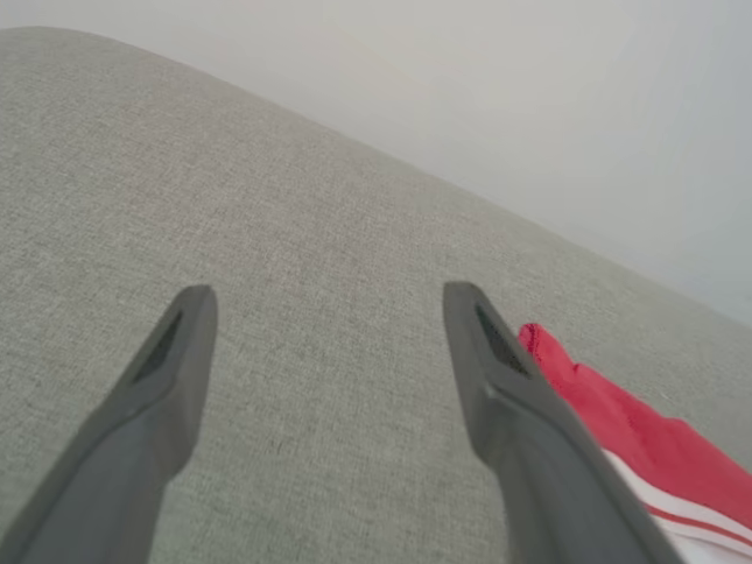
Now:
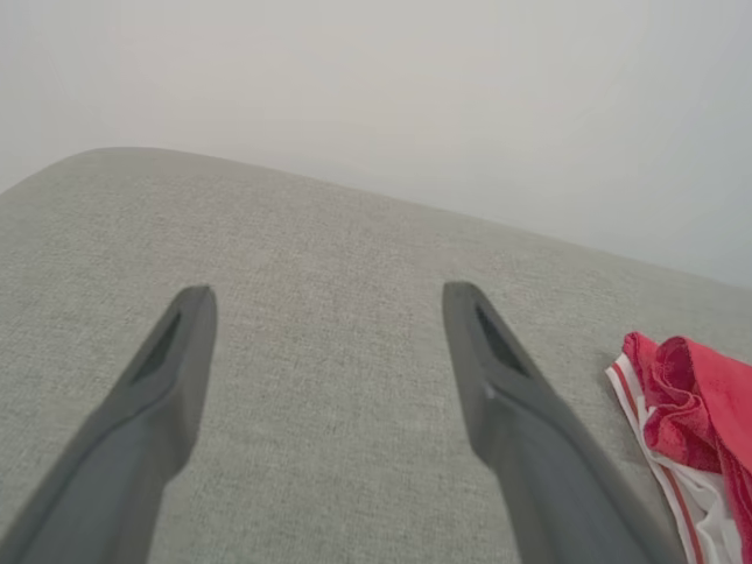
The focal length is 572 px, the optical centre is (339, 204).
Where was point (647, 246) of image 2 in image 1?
[629, 253]
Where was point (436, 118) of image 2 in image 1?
[441, 72]
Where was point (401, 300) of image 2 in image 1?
[383, 281]
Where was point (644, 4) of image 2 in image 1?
out of view
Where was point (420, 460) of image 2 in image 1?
[385, 505]
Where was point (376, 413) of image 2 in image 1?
[336, 430]
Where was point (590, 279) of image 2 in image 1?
[594, 288]
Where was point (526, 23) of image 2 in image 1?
out of view
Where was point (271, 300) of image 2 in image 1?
[222, 255]
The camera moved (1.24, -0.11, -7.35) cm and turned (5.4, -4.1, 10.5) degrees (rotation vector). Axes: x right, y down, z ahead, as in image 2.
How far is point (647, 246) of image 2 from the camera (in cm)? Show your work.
In image 1: (629, 253)
Lens distortion: small
With the camera's turn undone = (629, 253) rotated by (-5.4, 4.1, -10.5) degrees = (694, 250)
Disparity in x = 694 - 647 = 47 px
Pixels from centre = 694 - 339 = 355 px
Depth = (focal length × move right - pixels from centre × move ahead) / disparity = (572 × 1.24 - 355 × (-7.35)) / 47 = (709.28 - (-2609.25)) / 47 = 3318.53 / 47 = 70.6 cm
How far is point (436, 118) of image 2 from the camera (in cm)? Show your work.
In image 1: (441, 72)
Lens distortion: small
With the camera's turn undone = (441, 72) rotated by (-5.4, 4.1, -10.5) degrees = (460, 106)
Disparity in x = 460 - 436 = 24 px
Pixels from centre = 460 - 339 = 121 px
Depth = (focal length × move right - pixels from centre × move ahead) / disparity = (572 × 1.24 - 121 × (-7.35)) / 24 = (709.28 - (-889.35)) / 24 = 1598.63 / 24 = 66.6 cm
